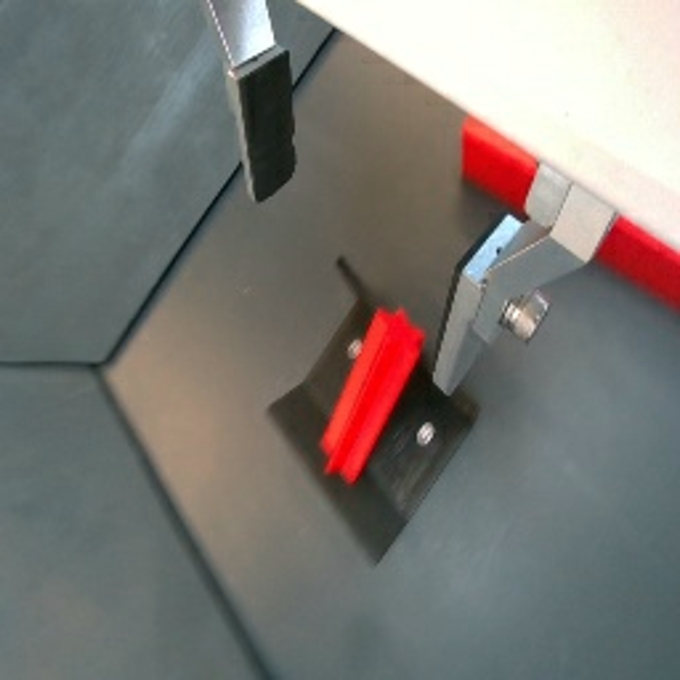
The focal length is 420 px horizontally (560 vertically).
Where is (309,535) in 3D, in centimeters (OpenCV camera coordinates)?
(-1.9, 12.0, 33.8)

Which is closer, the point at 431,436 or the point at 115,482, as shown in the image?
the point at 431,436

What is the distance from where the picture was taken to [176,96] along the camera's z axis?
38.1 cm

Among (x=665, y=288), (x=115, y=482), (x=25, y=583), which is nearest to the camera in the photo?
(x=665, y=288)

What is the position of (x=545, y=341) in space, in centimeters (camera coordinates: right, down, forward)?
(16.0, 0.1, 30.9)

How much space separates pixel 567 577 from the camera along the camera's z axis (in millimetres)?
282

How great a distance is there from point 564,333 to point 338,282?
0.592ft

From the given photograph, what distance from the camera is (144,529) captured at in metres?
0.35

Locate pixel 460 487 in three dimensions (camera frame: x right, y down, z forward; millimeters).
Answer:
(96, 83, 310)

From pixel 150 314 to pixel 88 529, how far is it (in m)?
0.16

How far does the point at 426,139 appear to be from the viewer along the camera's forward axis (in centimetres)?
36.3

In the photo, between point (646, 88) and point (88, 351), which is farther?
point (88, 351)

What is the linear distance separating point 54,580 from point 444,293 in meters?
0.35

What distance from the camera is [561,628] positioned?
0.28m

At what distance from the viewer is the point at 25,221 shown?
37.7 centimetres

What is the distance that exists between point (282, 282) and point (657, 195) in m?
0.33

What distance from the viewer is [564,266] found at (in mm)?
92

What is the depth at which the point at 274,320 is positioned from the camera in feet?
1.24

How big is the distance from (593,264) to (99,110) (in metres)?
0.42

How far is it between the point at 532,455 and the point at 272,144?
0.25 meters

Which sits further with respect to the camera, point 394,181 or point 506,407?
point 394,181

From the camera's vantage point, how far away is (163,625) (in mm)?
322

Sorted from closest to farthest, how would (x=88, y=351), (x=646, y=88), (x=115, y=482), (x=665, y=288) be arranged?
(x=646, y=88), (x=665, y=288), (x=115, y=482), (x=88, y=351)
